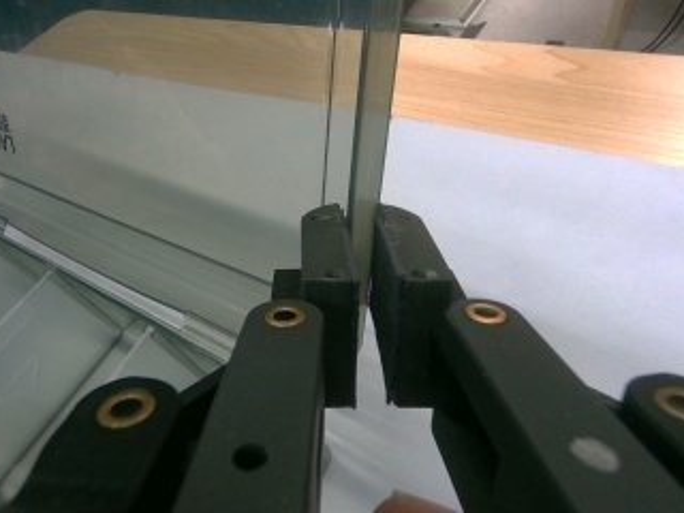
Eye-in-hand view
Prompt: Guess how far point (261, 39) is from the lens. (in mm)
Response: About 113 mm.

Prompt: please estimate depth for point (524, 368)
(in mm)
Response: Roughly 61 mm from the viewpoint.

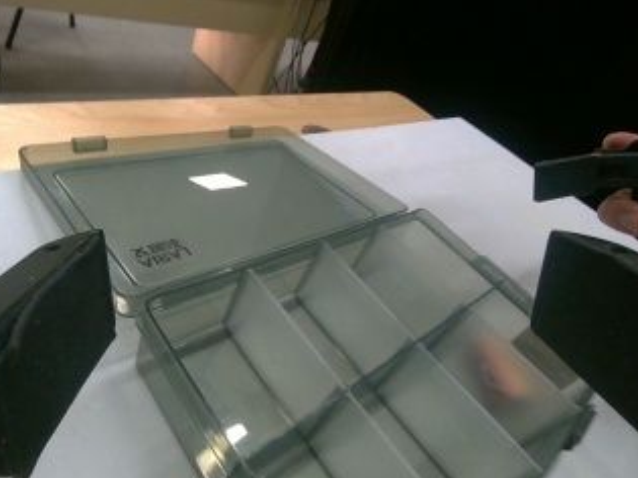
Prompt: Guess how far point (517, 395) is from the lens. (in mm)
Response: About 220 mm.

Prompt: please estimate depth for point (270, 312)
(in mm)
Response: Roughly 181 mm from the viewpoint.

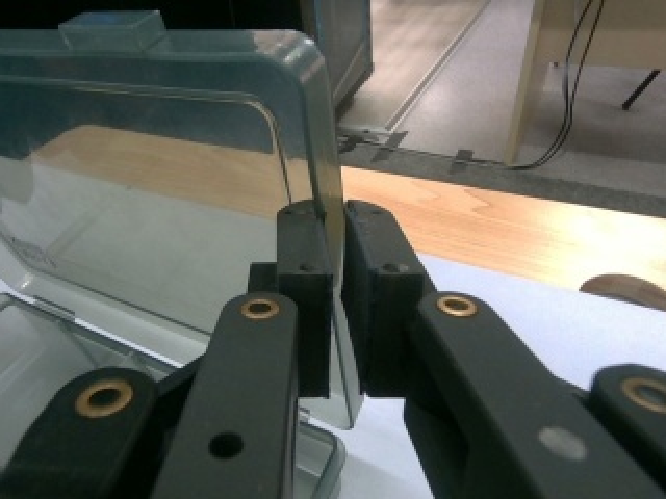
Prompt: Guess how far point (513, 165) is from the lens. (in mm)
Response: About 1519 mm.

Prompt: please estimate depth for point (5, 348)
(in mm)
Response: Roughly 201 mm from the viewpoint.

